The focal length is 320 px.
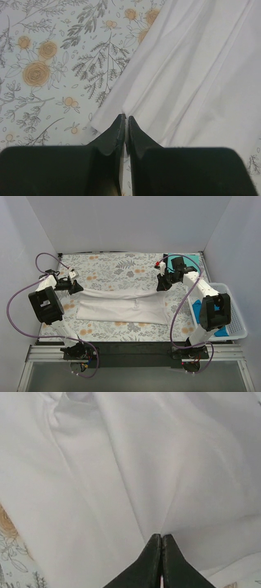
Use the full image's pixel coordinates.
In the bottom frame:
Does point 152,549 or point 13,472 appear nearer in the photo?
point 152,549

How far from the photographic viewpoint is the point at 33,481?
1.012ft

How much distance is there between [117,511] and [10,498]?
0.113m

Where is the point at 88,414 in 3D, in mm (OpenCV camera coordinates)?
(-34, -61, 272)

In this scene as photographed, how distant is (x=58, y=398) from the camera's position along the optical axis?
282 millimetres

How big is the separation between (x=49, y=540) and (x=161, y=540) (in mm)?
199

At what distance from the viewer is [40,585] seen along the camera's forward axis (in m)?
0.323

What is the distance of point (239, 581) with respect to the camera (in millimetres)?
245

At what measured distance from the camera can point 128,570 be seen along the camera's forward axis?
0.100 metres

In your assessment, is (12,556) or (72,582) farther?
(12,556)

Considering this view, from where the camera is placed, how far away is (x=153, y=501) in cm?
17.5

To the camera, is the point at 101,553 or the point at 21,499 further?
the point at 21,499

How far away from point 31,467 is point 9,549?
0.089 m

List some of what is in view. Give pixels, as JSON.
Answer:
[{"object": "white t-shirt", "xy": [148, 430]}]

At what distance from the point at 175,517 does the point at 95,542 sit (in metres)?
0.138

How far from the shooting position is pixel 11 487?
320 mm

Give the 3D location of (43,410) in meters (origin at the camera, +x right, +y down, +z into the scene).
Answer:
(-0.076, -0.069, 0.294)

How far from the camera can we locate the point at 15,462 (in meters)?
0.314
